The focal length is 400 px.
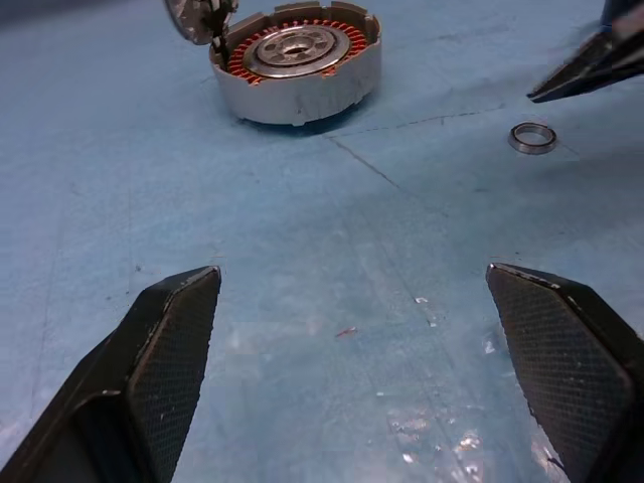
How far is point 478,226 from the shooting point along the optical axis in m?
0.16

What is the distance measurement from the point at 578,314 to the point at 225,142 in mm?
203

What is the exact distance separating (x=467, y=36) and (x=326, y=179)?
0.561 feet

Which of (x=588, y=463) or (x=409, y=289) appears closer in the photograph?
(x=588, y=463)

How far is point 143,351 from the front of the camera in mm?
65

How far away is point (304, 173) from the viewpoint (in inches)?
7.80

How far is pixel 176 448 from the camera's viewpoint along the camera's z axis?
7.5cm

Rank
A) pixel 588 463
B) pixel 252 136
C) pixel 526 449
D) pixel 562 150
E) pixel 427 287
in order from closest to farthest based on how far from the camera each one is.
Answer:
1. pixel 588 463
2. pixel 526 449
3. pixel 427 287
4. pixel 562 150
5. pixel 252 136

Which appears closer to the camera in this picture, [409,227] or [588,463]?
[588,463]

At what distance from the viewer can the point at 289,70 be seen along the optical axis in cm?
20.9

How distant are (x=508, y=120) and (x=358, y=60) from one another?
0.273 ft

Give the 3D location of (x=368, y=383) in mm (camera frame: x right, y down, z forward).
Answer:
(16, 45, 132)

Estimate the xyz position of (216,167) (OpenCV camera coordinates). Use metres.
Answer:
(-0.056, -0.044, 0.216)

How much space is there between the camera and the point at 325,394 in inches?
5.19

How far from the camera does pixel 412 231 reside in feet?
0.54

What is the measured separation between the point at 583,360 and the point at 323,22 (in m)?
0.24

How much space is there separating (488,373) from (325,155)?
128 millimetres

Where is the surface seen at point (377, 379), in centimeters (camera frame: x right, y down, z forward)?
(1.9, 4.4, 13.2)

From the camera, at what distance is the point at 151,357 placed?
6.5 cm

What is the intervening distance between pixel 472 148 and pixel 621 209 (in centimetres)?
6.7

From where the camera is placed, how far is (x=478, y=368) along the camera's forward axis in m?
0.13

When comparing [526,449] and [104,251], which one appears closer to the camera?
[526,449]

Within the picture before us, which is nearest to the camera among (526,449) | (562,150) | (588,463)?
(588,463)
